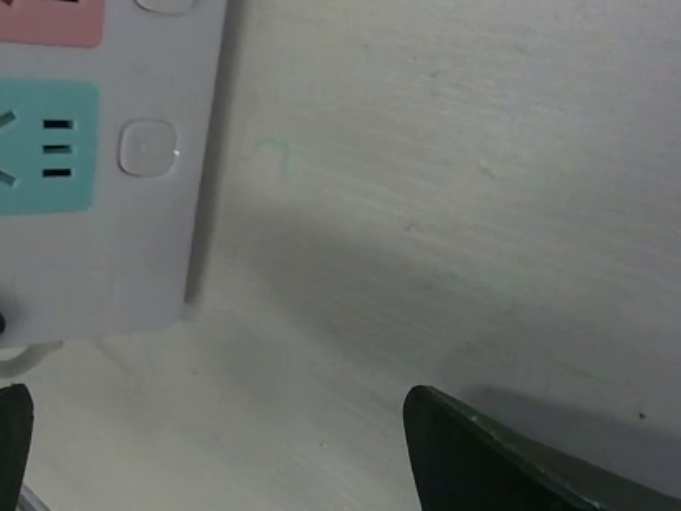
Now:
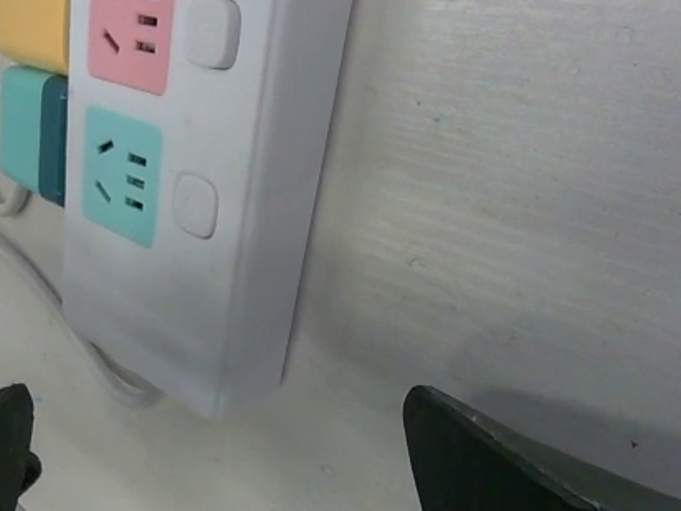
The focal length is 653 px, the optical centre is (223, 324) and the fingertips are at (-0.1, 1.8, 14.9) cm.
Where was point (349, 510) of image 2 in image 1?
[346, 486]
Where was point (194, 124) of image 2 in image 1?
[145, 71]
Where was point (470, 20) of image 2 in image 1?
out of view
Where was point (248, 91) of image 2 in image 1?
[211, 29]
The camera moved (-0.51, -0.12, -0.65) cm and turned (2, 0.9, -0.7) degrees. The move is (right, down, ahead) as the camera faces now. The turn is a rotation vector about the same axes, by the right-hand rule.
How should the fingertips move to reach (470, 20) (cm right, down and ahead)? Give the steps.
Same point in image 1: out of view, so can't triangulate
Depth by eye ≈ 13.7 cm
Right of the camera ≈ 5.3 cm
Down from the camera ≈ -6.5 cm
Offset = (right, down, depth) − fingertips = (5.3, -6.5, 13.7) − (-0.1, 1.8, 14.9) = (5.4, -8.3, -1.2) cm
Is that point where the fingertips would close? no
